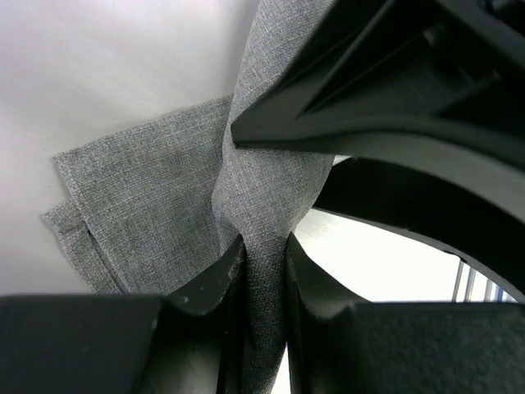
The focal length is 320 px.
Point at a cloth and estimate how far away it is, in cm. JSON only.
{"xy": [165, 190], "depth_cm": 13.9}
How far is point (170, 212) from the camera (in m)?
0.140
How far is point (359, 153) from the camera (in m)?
0.092
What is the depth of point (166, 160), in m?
0.140
